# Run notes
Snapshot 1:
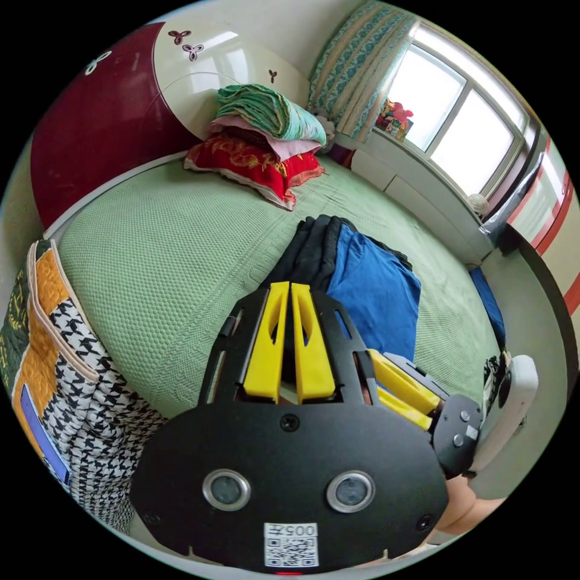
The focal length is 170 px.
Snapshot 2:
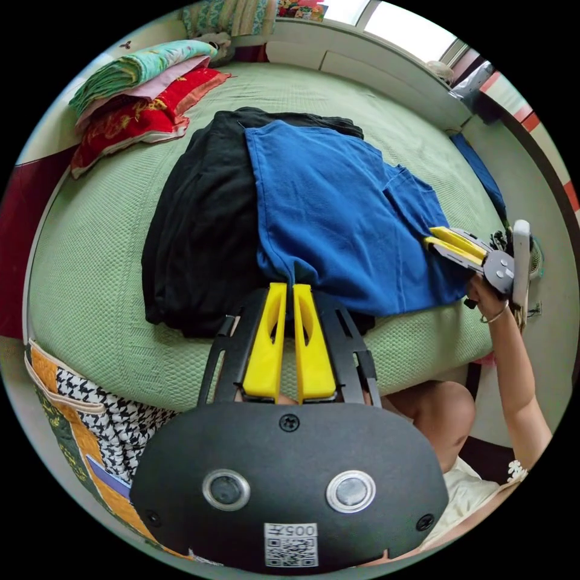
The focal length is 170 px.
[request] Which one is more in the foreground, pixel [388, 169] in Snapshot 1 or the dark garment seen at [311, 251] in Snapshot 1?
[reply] dark garment seen at [311, 251] in Snapshot 1
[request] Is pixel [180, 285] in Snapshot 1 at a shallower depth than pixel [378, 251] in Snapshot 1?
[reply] Yes
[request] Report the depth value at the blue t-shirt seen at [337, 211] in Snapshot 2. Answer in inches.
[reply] 8.8
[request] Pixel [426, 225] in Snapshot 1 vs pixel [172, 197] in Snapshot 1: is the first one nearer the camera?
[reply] No
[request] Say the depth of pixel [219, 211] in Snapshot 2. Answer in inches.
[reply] 6.9
